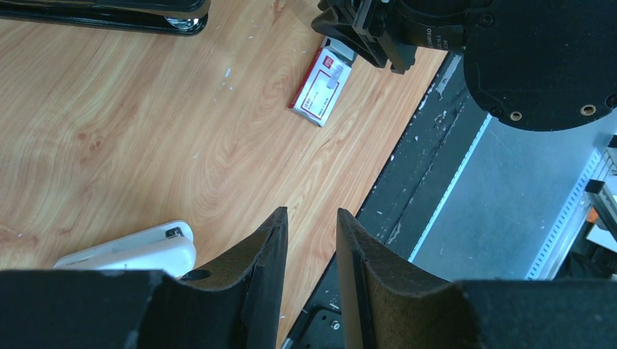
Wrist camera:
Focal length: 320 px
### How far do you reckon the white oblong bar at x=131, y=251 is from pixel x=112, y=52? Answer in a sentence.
Between the white oblong bar at x=131, y=251 and pixel x=112, y=52, the distance is 15.3cm.

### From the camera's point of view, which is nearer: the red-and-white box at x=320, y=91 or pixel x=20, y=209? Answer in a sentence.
When the red-and-white box at x=320, y=91 and pixel x=20, y=209 are compared by distance to the camera, the closer is pixel x=20, y=209.

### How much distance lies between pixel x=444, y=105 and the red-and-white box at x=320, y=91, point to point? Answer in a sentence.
distance from pixel x=444, y=105 to the red-and-white box at x=320, y=91 is roughly 19.1cm

